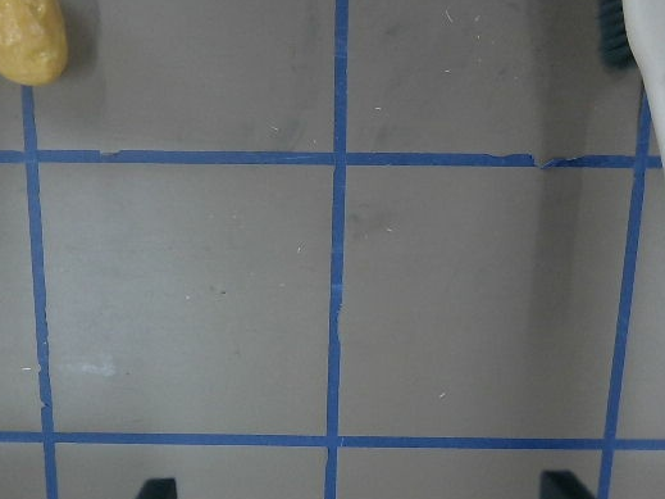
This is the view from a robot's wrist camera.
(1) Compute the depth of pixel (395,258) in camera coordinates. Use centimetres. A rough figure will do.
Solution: 48 cm
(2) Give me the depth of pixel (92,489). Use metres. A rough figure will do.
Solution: 0.50 m
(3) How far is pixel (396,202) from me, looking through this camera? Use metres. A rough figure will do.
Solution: 0.48 m
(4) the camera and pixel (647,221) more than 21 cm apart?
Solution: yes
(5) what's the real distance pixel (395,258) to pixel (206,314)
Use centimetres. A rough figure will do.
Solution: 16 cm
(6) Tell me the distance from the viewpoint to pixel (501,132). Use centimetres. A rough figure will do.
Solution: 47 cm
